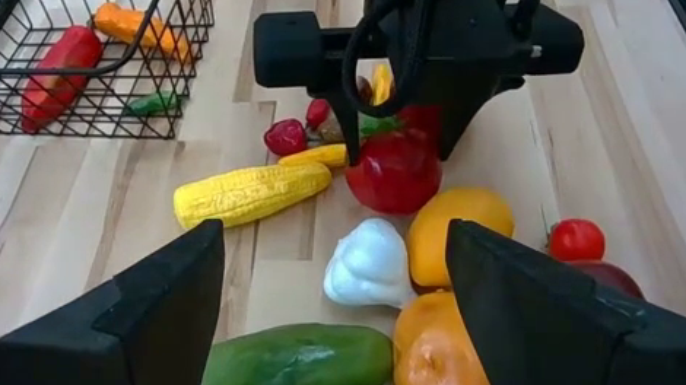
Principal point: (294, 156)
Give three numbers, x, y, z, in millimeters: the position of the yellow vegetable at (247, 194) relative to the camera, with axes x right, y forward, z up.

(-35, 350, -29)

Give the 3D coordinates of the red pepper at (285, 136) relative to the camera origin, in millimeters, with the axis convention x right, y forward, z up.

(-8, 387, 16)

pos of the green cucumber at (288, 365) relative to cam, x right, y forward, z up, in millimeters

(-4, 275, -122)

